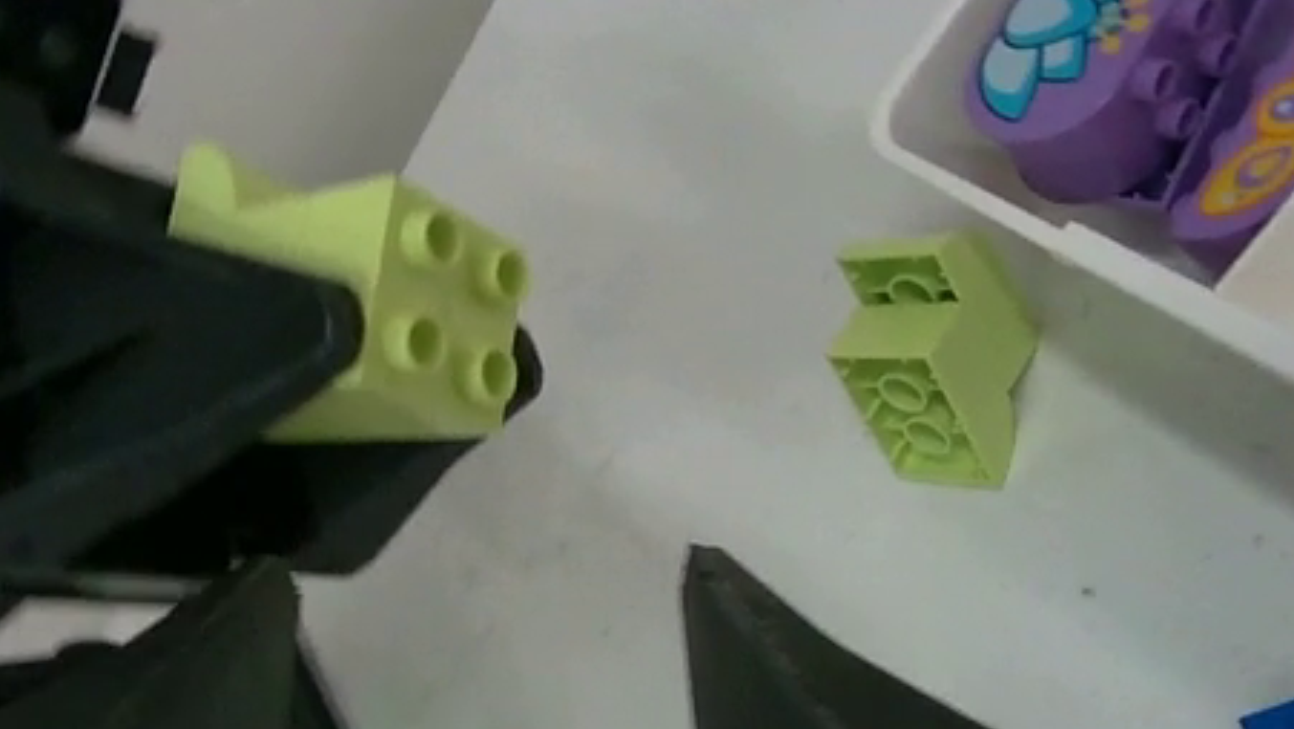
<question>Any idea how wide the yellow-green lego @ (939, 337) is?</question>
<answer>4.9 cm</answer>
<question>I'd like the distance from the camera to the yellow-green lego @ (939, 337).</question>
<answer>27.0 cm</answer>
